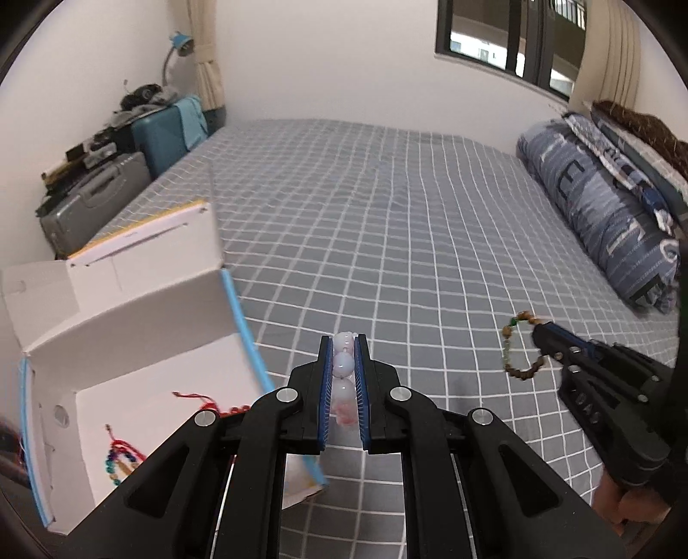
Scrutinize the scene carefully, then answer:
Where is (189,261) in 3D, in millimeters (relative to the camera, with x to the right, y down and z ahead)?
(-283, -39, 431)

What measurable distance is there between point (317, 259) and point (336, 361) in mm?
358

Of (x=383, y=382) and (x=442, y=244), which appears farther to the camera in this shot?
(x=442, y=244)

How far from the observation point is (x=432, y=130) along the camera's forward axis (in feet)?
3.224

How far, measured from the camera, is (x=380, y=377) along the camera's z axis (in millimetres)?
86

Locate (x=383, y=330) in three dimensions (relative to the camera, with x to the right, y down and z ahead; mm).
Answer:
(58, 67, 361)

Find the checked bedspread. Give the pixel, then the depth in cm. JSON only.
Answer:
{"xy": [408, 241], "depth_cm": 52.7}

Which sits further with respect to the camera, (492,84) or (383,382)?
(492,84)

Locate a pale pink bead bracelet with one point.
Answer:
(344,374)

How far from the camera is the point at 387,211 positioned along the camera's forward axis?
0.609 m

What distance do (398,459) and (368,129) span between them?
1.120 m

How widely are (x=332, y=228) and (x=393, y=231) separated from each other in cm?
13.1

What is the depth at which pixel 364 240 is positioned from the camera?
0.518 metres

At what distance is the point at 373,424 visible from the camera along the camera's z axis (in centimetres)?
6.7

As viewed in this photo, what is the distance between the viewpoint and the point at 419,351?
1.106ft

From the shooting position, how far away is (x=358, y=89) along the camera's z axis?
2.981 feet

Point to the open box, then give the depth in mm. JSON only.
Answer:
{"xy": [129, 327], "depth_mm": 229}

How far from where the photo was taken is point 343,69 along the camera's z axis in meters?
0.851

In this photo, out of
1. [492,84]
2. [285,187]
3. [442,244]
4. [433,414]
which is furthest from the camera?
[492,84]

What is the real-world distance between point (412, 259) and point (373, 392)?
1.412ft
